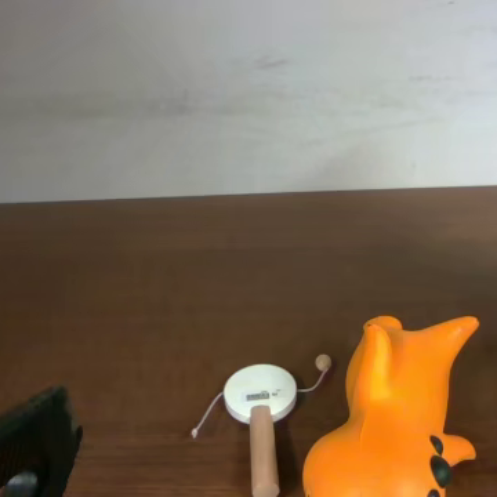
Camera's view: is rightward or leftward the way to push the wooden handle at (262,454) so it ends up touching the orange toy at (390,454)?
rightward

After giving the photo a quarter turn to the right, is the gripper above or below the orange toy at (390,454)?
above

